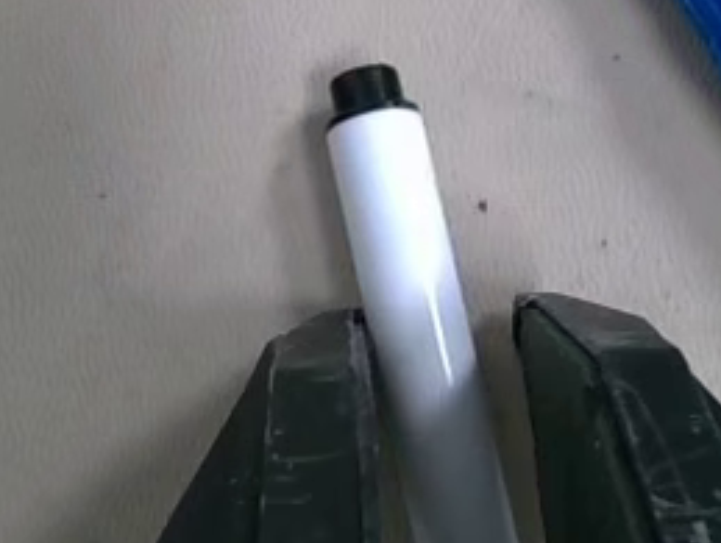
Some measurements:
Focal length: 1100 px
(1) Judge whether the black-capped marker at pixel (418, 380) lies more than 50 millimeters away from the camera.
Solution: Yep
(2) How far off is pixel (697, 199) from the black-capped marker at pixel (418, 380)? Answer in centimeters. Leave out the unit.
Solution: 3.6
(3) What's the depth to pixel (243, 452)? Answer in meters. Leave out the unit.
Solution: 0.078
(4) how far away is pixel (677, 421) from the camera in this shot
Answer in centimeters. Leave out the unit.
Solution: 7.6
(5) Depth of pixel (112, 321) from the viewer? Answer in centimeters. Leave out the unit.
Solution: 11.1
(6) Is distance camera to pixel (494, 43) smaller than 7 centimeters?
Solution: Nope
